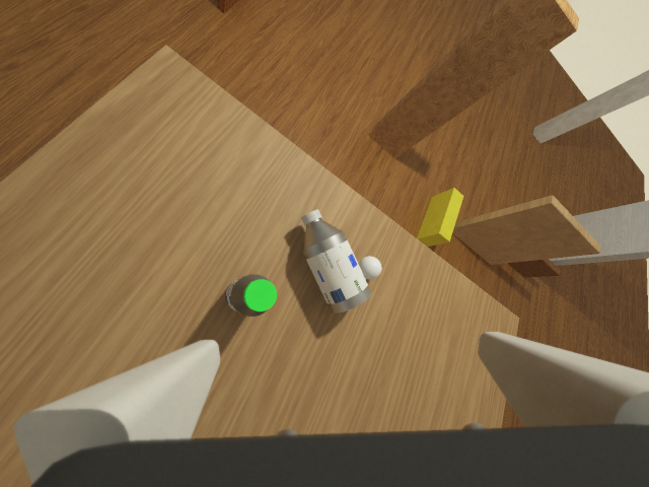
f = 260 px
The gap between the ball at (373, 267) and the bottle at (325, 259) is 0.014 metres.
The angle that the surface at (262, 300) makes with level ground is 0 degrees.
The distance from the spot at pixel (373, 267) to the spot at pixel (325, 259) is 0.101 metres.
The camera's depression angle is 63 degrees.
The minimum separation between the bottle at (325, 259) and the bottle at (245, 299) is 0.077 metres.
